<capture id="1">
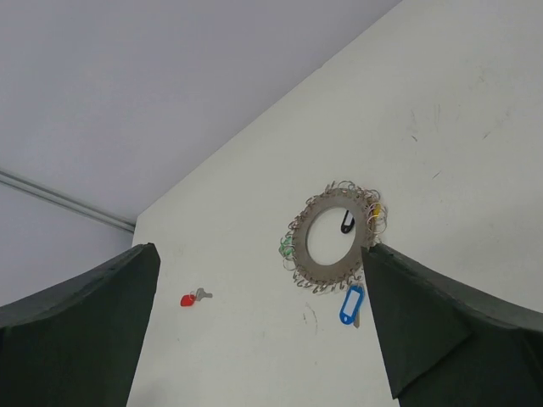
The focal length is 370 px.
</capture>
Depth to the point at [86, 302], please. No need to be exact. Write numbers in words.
nine centimetres

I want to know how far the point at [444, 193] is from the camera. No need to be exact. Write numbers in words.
forty-two centimetres

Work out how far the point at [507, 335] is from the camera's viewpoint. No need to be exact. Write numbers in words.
six centimetres

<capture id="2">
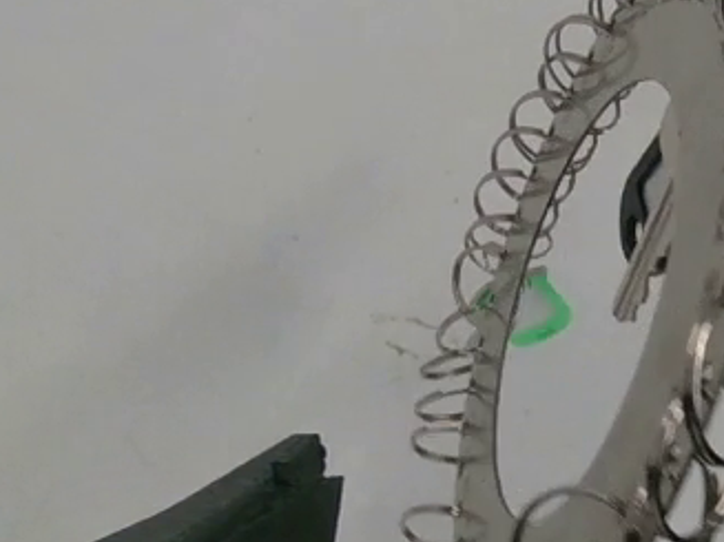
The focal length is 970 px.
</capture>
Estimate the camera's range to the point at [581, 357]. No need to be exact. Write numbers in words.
forty-two centimetres

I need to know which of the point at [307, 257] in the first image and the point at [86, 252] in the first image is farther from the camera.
the point at [86, 252] in the first image

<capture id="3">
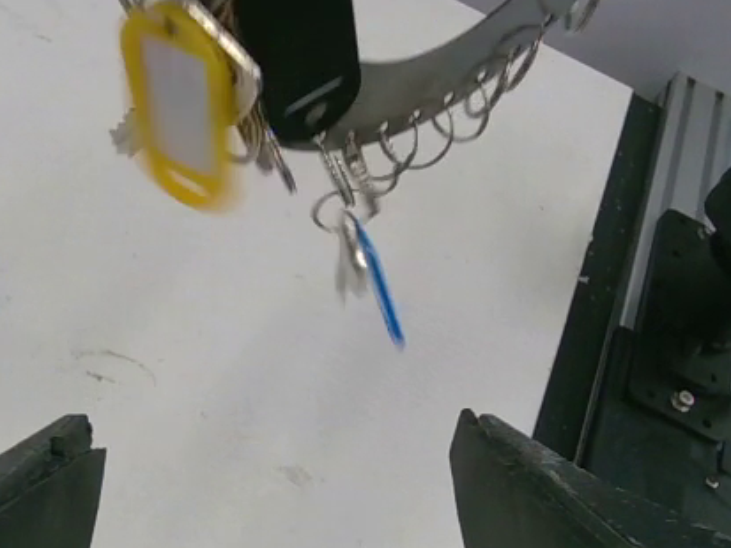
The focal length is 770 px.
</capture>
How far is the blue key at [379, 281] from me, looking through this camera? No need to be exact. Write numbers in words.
fifty centimetres

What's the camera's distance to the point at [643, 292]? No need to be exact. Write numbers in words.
fifty-eight centimetres

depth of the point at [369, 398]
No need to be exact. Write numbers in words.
forty-four centimetres

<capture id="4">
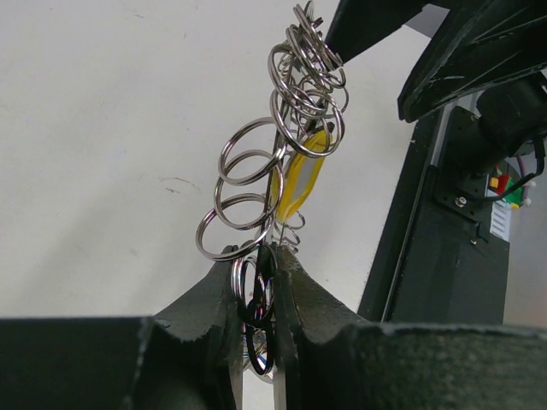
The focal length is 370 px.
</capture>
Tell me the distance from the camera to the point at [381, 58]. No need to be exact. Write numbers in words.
sixty centimetres

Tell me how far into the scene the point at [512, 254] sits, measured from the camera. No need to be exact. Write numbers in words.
forty-eight centimetres

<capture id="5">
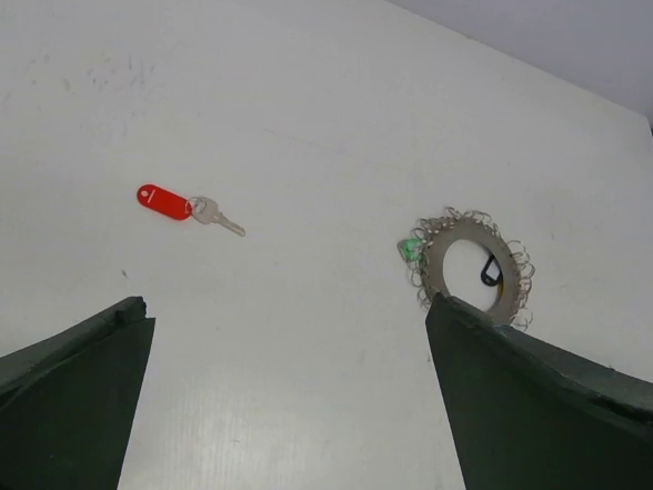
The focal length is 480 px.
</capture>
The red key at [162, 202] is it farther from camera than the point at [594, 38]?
no

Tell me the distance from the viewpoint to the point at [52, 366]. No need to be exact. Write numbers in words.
nine centimetres

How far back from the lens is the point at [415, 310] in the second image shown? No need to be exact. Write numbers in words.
forty-two centimetres

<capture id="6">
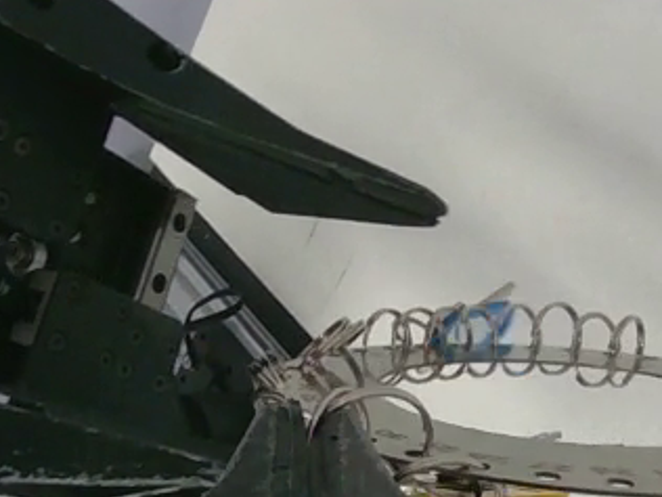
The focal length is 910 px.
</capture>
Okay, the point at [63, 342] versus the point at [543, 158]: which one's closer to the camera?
the point at [63, 342]

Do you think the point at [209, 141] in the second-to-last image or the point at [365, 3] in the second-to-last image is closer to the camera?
the point at [209, 141] in the second-to-last image

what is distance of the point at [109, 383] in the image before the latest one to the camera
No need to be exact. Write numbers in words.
eleven centimetres

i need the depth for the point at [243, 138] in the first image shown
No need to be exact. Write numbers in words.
eighty-one centimetres

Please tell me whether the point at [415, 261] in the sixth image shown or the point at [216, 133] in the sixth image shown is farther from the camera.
the point at [415, 261] in the sixth image shown

